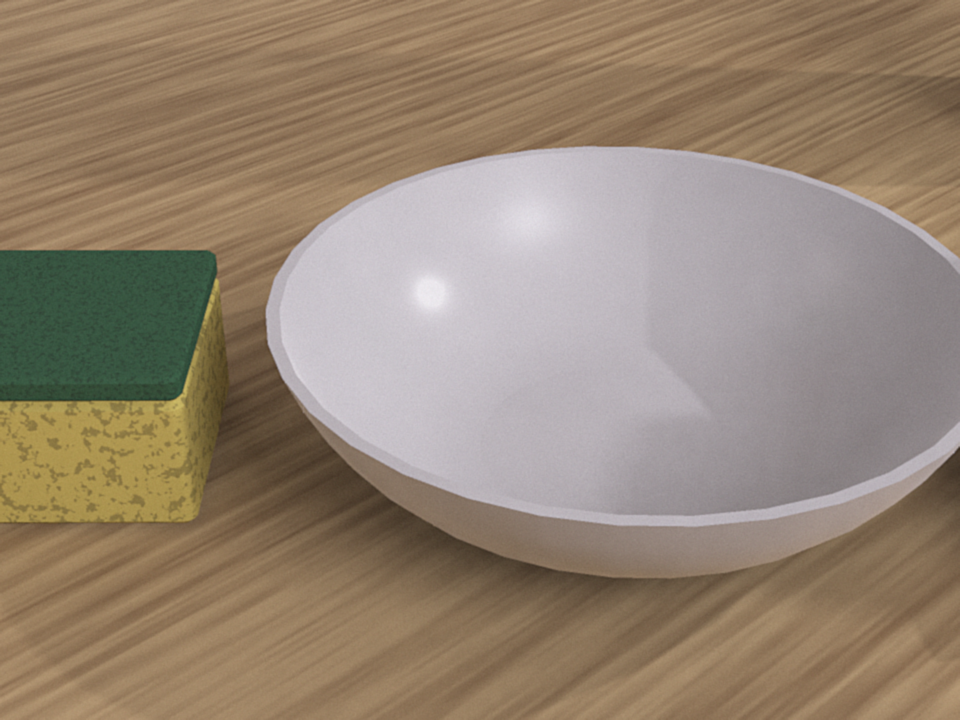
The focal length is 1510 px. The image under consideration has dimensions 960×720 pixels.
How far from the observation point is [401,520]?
340 millimetres

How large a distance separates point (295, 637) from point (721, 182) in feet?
0.556

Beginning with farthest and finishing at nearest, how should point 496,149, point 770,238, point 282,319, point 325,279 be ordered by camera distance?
point 496,149 → point 770,238 → point 325,279 → point 282,319

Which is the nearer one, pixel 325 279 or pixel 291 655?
pixel 291 655

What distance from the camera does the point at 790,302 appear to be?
1.263 feet

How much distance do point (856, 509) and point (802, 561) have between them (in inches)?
1.96

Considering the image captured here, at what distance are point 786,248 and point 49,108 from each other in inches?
11.05

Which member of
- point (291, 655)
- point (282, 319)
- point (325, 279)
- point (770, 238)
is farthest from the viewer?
point (770, 238)

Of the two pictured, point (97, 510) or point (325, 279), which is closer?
point (97, 510)

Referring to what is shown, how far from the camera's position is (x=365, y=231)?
0.375 metres

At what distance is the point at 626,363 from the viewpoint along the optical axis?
0.388 m

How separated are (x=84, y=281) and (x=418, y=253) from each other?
0.277 feet

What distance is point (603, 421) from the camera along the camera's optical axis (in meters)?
0.366

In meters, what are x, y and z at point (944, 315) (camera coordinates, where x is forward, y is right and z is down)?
(0.347, 0.107, -0.010)

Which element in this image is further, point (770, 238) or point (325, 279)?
point (770, 238)

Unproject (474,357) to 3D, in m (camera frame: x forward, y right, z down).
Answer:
(0.384, -0.001, -0.001)

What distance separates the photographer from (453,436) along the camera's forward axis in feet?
1.180

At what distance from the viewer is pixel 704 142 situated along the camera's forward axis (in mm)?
512

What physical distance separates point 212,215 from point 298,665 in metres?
0.201

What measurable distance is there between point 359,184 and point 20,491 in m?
0.186

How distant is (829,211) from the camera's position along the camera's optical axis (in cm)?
38.2

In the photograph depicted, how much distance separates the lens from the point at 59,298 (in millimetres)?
345

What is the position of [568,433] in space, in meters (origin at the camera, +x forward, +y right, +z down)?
(0.362, 0.021, 0.018)
